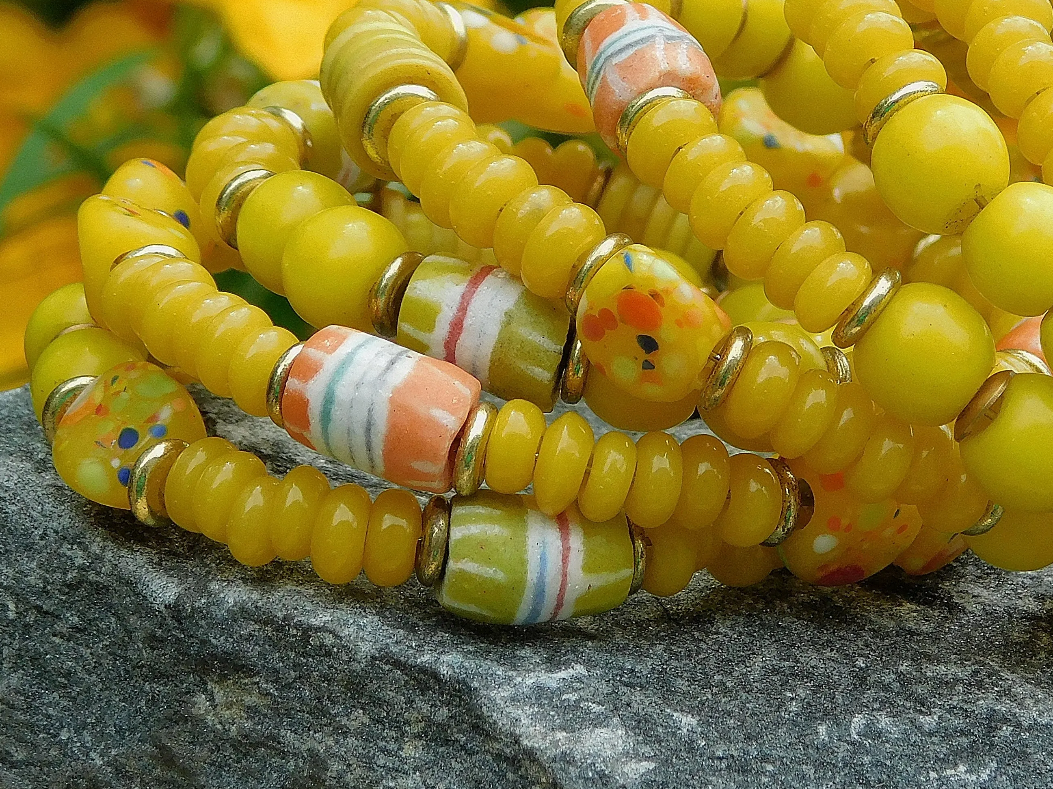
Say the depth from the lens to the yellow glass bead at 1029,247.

The depth at the yellow glass bead at 1029,247 is 15.1 cm.

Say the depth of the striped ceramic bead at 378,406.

The depth at the striped ceramic bead at 378,406 is 15.5 cm.

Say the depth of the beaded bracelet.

The depth at the beaded bracelet is 15.4 cm.

